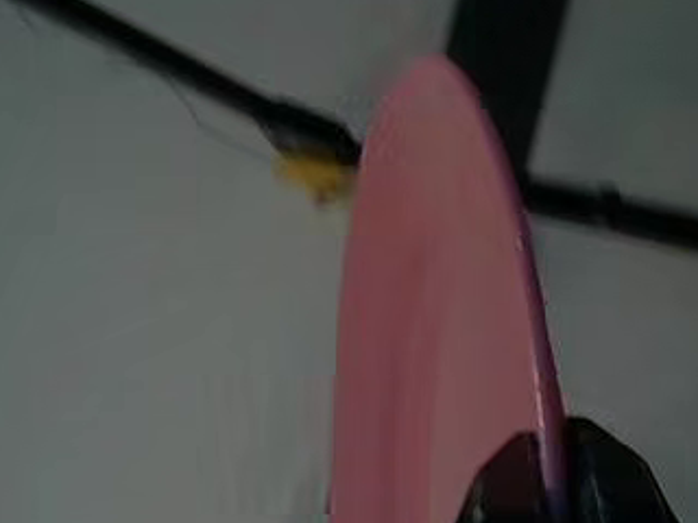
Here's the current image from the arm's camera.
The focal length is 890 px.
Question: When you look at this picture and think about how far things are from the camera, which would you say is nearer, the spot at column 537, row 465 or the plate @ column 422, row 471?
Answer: Going with the spot at column 537, row 465.

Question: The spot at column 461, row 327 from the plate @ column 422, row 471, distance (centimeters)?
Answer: Roughly 4.8 centimeters in a straight line.

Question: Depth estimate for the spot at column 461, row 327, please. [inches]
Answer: Its depth is about 7.1 inches.

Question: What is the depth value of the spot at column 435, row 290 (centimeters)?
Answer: Looks like 19.4 centimeters.

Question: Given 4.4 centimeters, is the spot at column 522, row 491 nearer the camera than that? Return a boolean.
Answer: False

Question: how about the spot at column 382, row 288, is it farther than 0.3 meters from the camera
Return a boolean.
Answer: False

